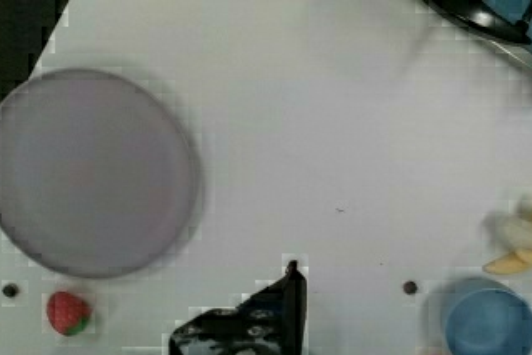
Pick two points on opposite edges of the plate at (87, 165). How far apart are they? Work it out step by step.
True size ≈ 19.7 cm
Edge pixels: (15, 244), (157, 102)
Apparent size = √((157 − 15)² + (244 − 102)²) = 201 px
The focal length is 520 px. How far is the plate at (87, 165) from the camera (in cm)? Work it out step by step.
Distance from the camera = focal length × true size ÷ apparent size = 520 × 19.7 ÷ 201 = 51.0 cm
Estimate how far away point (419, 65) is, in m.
0.532
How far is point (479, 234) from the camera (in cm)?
53.7
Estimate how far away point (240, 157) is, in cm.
52.6
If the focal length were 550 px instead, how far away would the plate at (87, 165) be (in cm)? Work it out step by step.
Distance from the camera = focal length × true size ÷ apparent size = 550 × 19.7 ÷ 201 = 53.9 cm
